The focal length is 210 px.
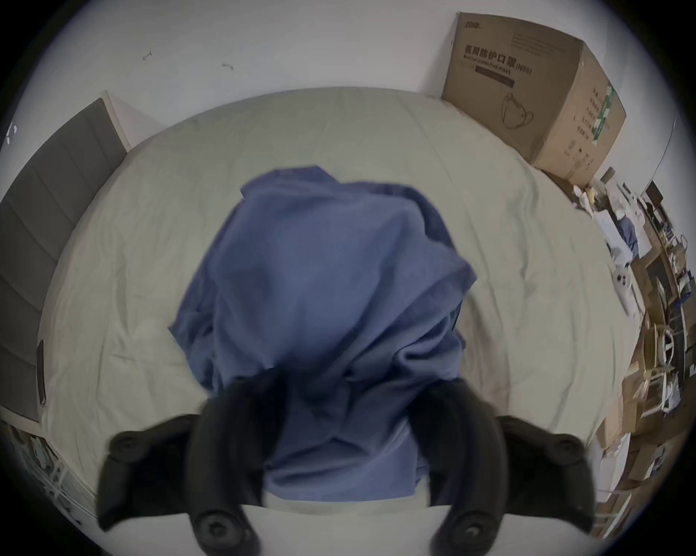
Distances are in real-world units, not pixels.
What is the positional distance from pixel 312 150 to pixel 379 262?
27.9 centimetres

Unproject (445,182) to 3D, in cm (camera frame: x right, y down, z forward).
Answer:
(14.7, -14.5, 27.7)

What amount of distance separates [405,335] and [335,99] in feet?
2.231

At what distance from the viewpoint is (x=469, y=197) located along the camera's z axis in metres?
0.264

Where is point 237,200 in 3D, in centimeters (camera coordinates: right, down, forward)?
(-14.3, -10.1, 23.7)

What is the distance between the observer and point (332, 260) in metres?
0.117

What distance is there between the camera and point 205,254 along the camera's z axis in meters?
0.192

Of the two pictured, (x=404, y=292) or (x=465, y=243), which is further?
(x=465, y=243)

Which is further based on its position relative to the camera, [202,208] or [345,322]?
[202,208]

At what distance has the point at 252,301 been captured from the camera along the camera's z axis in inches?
4.47

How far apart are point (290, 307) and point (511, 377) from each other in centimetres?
20.9

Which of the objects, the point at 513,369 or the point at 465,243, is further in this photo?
the point at 465,243

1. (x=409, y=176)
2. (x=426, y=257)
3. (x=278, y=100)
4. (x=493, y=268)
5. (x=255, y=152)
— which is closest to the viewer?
(x=426, y=257)

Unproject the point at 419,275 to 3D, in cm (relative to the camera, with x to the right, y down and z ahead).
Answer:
(4.1, -0.1, 11.6)

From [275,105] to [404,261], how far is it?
0.653m

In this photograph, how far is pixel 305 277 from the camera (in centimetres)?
11.4

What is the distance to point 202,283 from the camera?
6.70 inches

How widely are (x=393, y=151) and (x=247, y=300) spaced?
33.0 cm

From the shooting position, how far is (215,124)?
41.4 centimetres

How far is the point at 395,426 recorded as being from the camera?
9.1 cm

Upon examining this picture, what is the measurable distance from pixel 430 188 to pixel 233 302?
27.4cm

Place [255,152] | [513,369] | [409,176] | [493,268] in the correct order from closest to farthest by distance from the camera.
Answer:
[513,369] → [493,268] → [409,176] → [255,152]

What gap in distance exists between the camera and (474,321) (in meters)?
0.175
